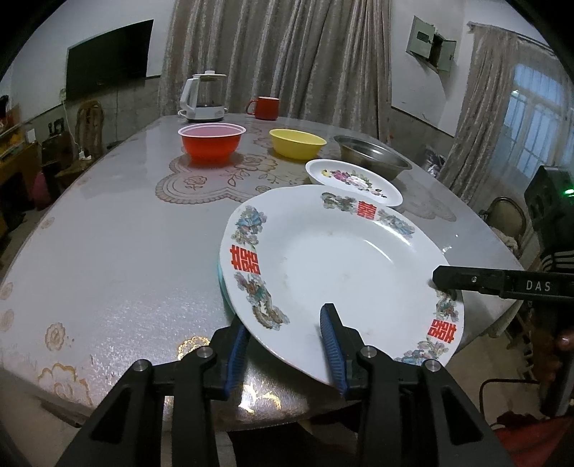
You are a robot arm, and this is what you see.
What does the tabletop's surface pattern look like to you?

The grey tabletop has rings and swirls of small decorative shapes on it.

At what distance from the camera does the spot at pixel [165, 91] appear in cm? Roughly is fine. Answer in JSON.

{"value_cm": 131}

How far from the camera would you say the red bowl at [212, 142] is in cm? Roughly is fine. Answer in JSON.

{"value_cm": 29}

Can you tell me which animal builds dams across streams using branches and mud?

Beavers build dams across streams using branches and mud.

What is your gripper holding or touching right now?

My black gripper fingers are at the edge of a large white plate with a floral border, which is tilted up off the table.

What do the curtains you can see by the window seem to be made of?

Grey fabric

